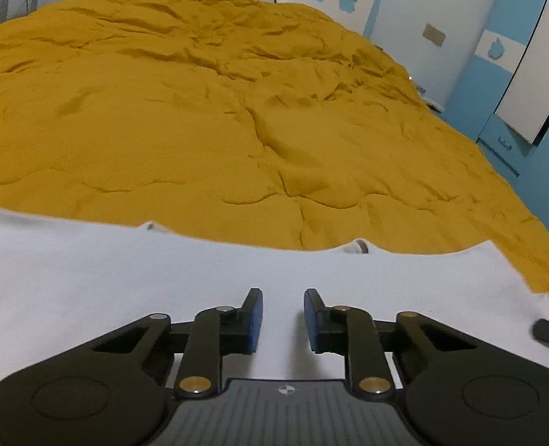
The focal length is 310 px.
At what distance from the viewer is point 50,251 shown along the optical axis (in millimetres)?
139

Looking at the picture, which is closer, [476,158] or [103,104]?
[103,104]

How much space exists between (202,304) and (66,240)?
9.1cm

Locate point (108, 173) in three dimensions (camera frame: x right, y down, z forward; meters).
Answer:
(-0.142, -0.042, 0.230)

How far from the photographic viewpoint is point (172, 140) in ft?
0.972

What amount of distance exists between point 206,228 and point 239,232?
24mm

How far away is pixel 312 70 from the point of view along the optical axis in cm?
65.0

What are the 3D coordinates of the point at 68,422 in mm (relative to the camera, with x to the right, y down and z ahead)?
(-42, 40, 40)

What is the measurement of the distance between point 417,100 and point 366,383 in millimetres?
1216

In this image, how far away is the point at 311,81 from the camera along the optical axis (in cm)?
60.1

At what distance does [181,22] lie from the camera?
785mm

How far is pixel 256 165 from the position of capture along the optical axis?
0.301 m

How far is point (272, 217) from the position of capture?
0.247 meters

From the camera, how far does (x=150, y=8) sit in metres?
0.737

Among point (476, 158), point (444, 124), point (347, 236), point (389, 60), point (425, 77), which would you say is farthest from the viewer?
point (425, 77)

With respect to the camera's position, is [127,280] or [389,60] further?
[389,60]

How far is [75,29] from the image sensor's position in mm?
527

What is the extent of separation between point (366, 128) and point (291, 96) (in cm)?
13.7

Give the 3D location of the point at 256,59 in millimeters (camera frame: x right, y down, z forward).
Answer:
(-49, -409, 683)

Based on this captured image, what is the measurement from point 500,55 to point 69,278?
2071 millimetres

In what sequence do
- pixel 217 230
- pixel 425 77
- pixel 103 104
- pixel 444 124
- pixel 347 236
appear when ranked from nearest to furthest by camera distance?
pixel 217 230 < pixel 347 236 < pixel 103 104 < pixel 444 124 < pixel 425 77

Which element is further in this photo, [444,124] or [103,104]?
[444,124]

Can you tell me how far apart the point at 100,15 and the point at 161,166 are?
0.764 meters
